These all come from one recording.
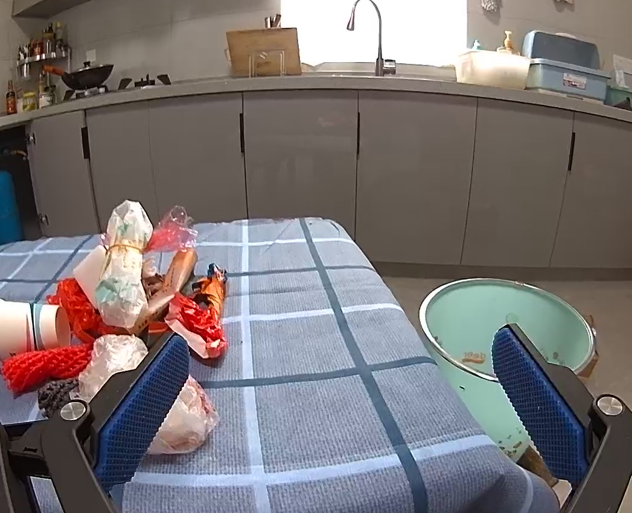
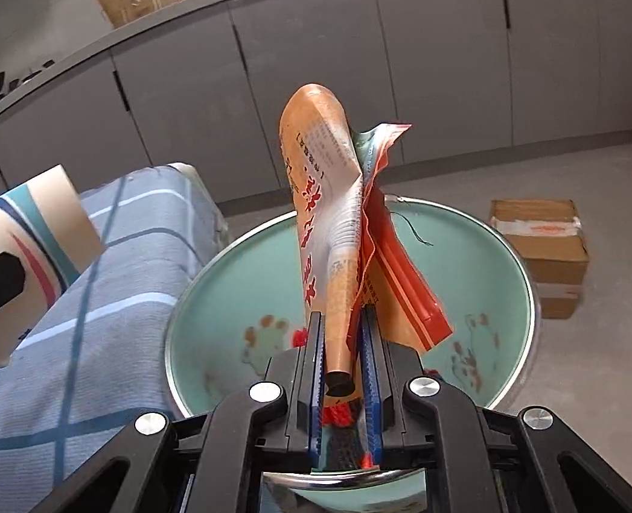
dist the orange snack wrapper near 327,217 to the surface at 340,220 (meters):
0.01
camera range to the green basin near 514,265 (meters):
0.20
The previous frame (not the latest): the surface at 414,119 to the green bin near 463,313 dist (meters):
0.93
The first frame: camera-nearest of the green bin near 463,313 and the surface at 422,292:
green bin near 463,313
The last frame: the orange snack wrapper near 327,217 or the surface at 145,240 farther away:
surface at 145,240
